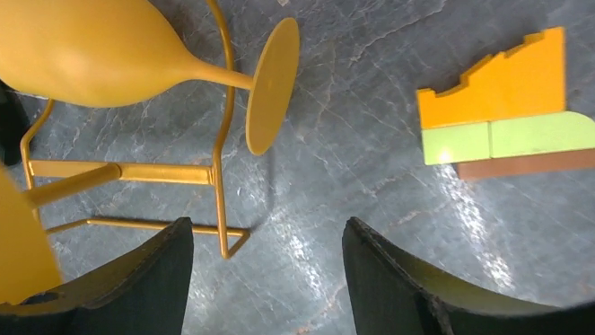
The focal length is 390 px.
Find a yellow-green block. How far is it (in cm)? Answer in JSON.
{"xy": [454, 144], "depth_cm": 19.9}
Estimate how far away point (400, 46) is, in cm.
22.3
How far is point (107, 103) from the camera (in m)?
0.230
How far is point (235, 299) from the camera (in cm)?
30.7
